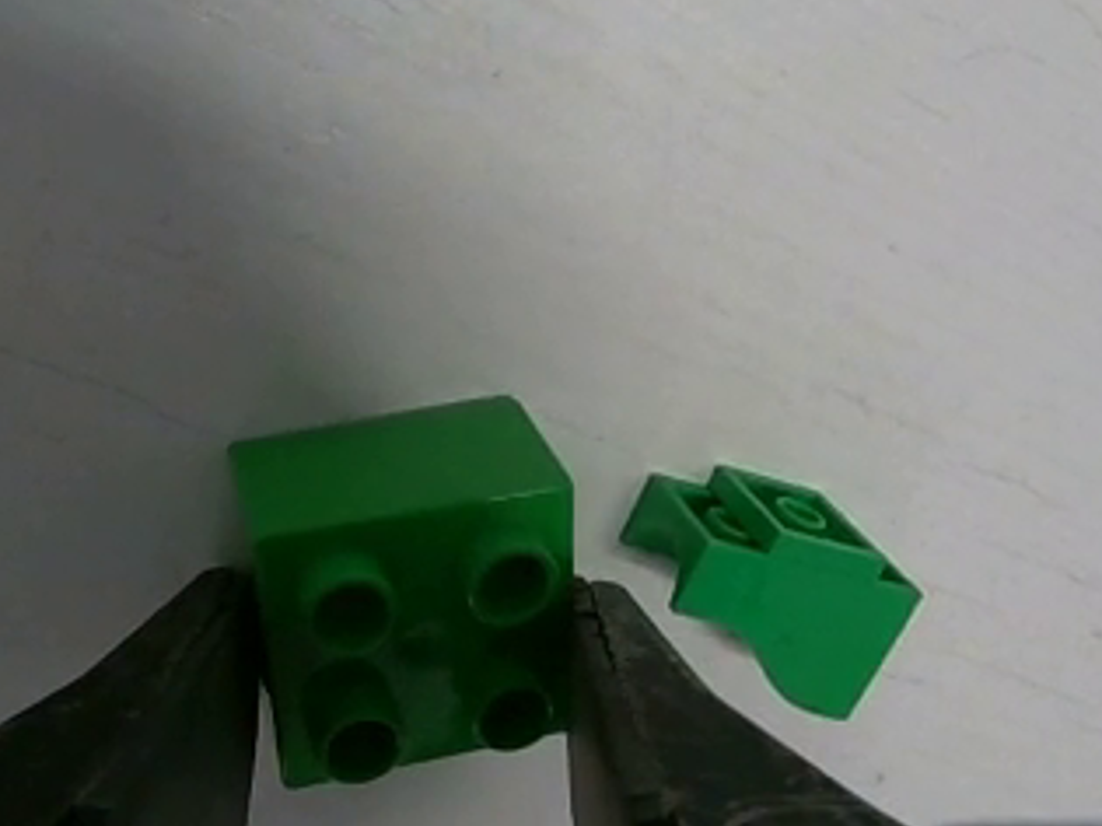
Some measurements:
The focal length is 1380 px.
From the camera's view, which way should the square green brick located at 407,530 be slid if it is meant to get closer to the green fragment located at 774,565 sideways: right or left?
right

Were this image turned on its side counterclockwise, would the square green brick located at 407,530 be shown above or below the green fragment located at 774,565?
below

